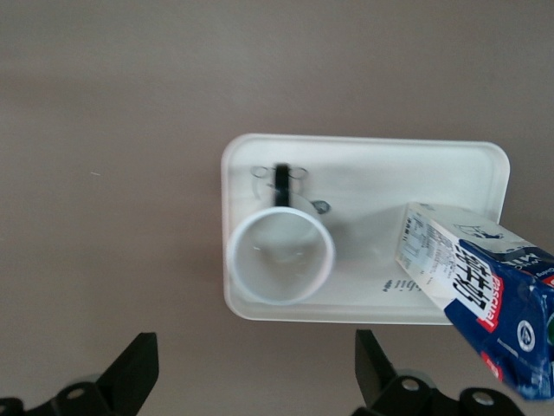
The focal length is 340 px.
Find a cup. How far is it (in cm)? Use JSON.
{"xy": [280, 256], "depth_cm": 38.9}
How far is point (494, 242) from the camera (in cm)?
27.2
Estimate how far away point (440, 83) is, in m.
0.340
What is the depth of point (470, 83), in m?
0.339
